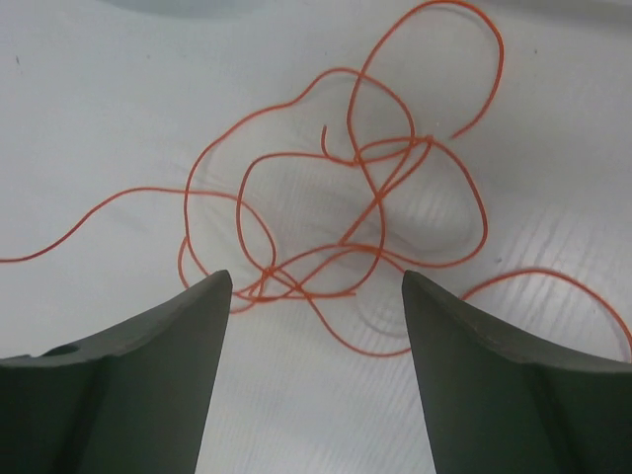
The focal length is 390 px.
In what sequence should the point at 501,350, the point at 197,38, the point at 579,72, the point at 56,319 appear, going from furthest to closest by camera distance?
the point at 56,319
the point at 197,38
the point at 579,72
the point at 501,350

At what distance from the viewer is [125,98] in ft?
0.911

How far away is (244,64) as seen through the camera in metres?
0.247

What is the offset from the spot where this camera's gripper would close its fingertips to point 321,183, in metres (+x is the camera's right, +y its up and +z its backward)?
(0.003, 0.048, -0.082)

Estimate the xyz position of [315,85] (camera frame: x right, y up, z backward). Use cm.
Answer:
(-0.2, 8.9, -23.2)

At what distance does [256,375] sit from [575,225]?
203mm

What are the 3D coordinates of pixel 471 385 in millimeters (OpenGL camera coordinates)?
(34, -34, -86)

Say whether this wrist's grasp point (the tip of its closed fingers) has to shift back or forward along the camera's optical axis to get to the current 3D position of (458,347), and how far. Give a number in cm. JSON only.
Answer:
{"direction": "back", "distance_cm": 5.5}

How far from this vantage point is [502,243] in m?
0.199

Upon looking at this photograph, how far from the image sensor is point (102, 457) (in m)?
0.068

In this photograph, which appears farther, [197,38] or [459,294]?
[197,38]

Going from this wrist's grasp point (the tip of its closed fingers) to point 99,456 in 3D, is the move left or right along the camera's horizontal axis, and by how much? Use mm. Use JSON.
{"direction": "left", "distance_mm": 38}

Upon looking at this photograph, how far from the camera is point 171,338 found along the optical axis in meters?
0.092

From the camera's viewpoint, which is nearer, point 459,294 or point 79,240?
point 459,294

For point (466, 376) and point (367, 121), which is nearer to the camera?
point (466, 376)

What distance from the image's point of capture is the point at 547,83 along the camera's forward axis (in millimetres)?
193

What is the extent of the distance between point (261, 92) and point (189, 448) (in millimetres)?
203

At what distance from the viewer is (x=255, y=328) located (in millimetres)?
249

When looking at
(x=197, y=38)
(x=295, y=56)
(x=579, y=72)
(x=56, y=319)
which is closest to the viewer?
(x=579, y=72)

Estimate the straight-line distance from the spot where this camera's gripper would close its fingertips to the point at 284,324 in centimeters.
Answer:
10.2

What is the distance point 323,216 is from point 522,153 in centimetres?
11.1

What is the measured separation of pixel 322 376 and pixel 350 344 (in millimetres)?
28

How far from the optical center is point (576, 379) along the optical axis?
0.167 feet

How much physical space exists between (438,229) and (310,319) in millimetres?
93

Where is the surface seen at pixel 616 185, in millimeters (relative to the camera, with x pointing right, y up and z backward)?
(143, 23, -184)

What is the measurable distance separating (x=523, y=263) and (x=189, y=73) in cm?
23.7

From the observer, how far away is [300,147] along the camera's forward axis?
0.235 m
